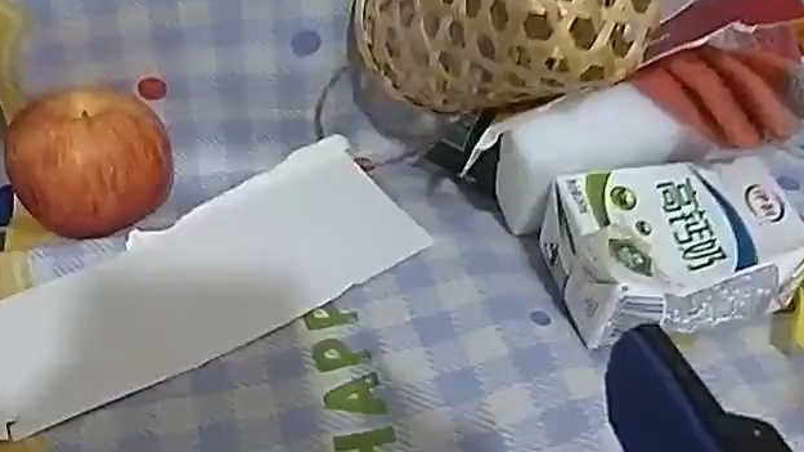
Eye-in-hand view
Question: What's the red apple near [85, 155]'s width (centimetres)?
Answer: Around 8.1 cm across.

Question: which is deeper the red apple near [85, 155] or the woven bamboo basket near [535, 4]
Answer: The red apple lies farther out.

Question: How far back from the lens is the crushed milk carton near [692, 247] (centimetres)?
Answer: Depth: 29.5 cm.

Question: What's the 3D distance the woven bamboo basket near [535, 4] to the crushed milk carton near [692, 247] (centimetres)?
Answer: Straight line: 12.6 cm.

